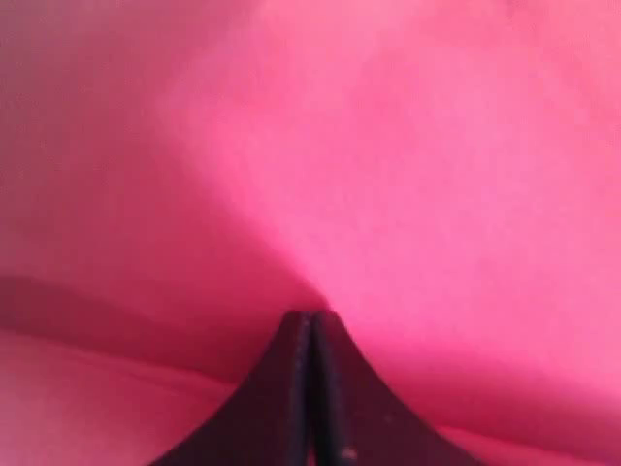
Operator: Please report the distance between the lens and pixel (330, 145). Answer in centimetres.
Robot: About 11.6 cm from the camera.
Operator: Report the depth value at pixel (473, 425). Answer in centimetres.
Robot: It's roughly 12.3 cm from the lens.
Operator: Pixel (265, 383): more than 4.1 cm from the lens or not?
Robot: yes
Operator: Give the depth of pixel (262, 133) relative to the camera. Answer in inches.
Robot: 4.6 in from the camera.
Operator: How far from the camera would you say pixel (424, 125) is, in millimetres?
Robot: 116 mm, roughly.
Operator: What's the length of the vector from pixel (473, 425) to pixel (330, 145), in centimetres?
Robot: Around 8.0 cm, point to point.
